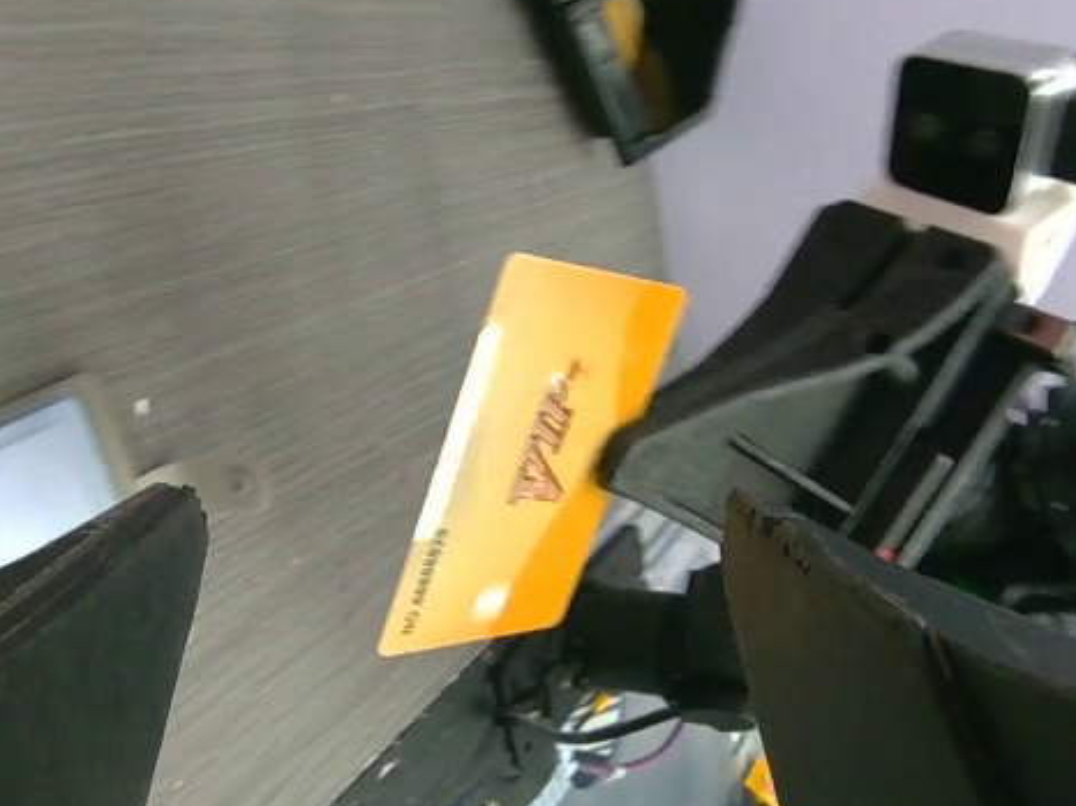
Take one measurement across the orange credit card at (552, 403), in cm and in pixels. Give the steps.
True size ≈ 8.2 cm
Endpoints: (470, 640), (599, 272)
Size in pixels = √((599 − 470)² + (640 − 272)²) = 390 px
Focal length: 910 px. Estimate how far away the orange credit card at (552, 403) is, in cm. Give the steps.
Distance from the camera = focal length × true size / size in pixels = 910 × 8.2 / 390 = 19.1 cm
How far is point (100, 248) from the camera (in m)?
0.301
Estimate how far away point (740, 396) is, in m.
0.209
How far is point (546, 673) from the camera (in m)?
0.524
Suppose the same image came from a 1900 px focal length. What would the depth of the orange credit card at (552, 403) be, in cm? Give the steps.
Distance from the camera = focal length × true size / size in pixels = 1900 × 8.2 / 390 = 39.9 cm
